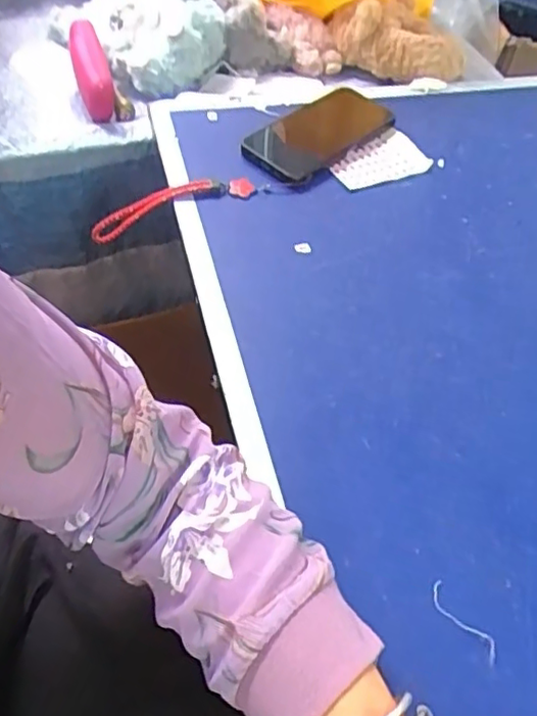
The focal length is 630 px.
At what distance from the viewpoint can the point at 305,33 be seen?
750 mm

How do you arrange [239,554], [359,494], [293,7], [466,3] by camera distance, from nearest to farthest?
[239,554] < [359,494] < [293,7] < [466,3]

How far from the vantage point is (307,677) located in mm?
290

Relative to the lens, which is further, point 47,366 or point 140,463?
point 140,463

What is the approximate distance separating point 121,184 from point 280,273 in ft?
0.807

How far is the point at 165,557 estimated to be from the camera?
32.8cm

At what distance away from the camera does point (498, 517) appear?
16.44 inches

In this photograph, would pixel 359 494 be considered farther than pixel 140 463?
Yes

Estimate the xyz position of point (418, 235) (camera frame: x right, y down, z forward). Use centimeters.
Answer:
(13.4, -11.0, 57.7)

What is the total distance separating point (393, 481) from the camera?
426 millimetres

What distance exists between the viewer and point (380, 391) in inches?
18.65

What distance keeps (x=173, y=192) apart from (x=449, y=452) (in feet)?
1.065

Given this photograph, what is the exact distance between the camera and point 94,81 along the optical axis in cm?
65.1

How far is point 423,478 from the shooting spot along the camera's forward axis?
429 millimetres

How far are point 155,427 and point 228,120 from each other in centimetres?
41.8

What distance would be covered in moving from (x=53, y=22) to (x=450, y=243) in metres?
0.535

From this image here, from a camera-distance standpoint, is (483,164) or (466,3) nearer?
(483,164)

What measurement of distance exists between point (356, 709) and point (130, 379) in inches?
7.76

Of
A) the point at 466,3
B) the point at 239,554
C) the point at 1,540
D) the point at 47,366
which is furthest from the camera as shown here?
the point at 466,3

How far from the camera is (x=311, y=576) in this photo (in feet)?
1.065

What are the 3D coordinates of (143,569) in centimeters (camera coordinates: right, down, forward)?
(-6.8, 11.5, 34.1)

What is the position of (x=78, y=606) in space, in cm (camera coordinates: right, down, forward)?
(-13.2, 17.2, 43.4)

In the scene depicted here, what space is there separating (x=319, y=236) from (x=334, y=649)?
1.169 ft
